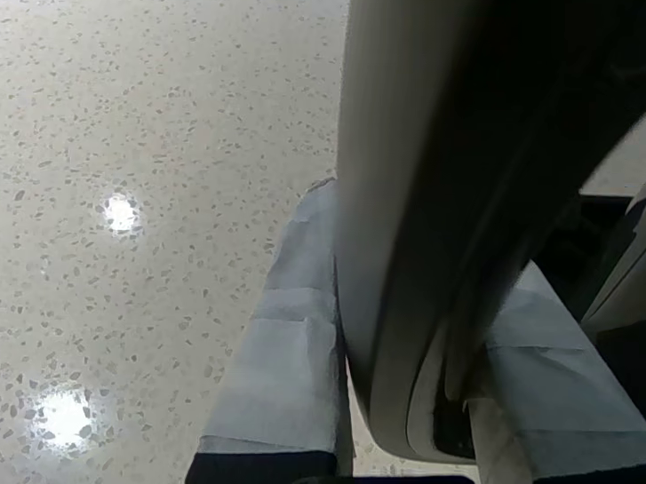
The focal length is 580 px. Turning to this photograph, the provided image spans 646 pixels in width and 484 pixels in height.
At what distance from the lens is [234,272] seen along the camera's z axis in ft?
0.87

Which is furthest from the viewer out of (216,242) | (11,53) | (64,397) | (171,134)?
(11,53)

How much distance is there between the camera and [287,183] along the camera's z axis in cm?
29.3

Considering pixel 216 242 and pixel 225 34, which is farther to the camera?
pixel 225 34

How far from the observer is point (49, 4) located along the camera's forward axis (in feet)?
1.26

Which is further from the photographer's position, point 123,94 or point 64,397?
point 123,94

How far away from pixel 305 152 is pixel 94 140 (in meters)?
0.11

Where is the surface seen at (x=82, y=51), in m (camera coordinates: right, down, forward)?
(-0.147, -0.117, 0.355)

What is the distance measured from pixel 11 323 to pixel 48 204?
65 mm

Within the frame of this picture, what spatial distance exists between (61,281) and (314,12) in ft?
0.74

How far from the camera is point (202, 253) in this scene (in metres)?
0.27

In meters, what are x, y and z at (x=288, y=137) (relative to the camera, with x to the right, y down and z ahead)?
(-0.019, -0.056, 0.310)

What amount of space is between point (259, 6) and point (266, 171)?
0.14 m

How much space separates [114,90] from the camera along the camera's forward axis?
0.34 meters

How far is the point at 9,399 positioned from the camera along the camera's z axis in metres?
0.24

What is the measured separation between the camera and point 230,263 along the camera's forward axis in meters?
0.27

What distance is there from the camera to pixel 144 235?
0.28 meters
